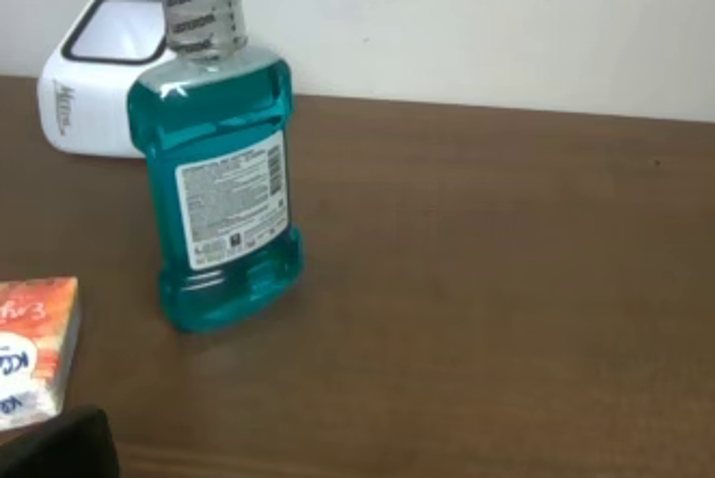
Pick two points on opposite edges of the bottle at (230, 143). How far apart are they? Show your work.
Real span ≈ 6.6 cm
Edge pixels: (139, 149), (285, 140)
Span in the image = √((285 - 139)² + (149 - 140)²) = 146 px
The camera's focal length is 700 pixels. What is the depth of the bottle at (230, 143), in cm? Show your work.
Depth = focal length · real span / span in the image = 700 · 6.6 / 146 = 31.6 cm
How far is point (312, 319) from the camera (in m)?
0.369
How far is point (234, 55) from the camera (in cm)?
31.8
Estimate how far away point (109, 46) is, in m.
0.509
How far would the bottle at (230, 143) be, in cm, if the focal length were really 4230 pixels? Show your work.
Depth = focal length · real span / span in the image = 4230 · 6.6 / 146 = 191.2 cm
